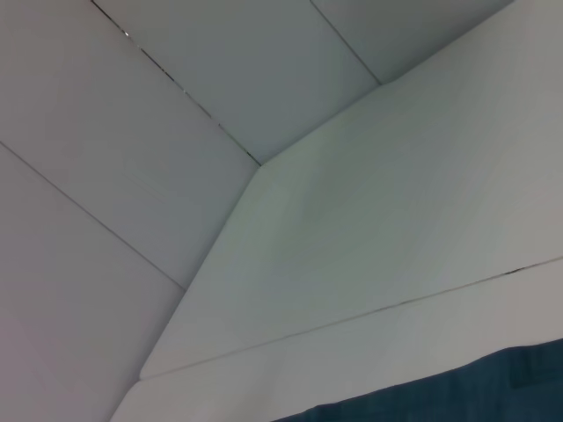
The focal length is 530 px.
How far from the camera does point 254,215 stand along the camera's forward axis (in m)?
1.060

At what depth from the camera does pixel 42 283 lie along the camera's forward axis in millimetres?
859

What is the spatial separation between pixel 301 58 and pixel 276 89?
93 mm

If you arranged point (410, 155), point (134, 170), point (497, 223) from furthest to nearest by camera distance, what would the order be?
point (134, 170) → point (410, 155) → point (497, 223)

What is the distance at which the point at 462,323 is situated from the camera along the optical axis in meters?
0.438

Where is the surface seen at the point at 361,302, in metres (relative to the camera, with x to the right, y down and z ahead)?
(0.080, 0.094, 0.565)

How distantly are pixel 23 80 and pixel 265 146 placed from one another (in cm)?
51.1

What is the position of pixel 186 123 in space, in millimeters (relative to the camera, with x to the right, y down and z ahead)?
(-217, -195, 1153)

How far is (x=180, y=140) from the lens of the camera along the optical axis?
1.132 meters

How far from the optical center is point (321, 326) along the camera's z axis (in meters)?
0.590

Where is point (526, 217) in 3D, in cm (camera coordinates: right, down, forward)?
(21.1, 0.3, 47.2)

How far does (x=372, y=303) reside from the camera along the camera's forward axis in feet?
1.805

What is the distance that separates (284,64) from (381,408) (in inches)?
31.20

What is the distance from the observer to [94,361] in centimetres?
88.2

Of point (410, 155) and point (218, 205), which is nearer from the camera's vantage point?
point (410, 155)

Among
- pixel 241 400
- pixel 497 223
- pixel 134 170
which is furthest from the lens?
pixel 134 170

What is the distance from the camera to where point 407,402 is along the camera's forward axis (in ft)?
1.341

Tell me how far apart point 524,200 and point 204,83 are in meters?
0.814

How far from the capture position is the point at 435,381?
40.4 centimetres

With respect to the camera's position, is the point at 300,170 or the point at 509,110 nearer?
the point at 509,110

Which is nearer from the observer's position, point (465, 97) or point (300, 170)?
point (465, 97)

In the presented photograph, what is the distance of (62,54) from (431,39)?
0.673 m

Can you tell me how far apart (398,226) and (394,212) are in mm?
35
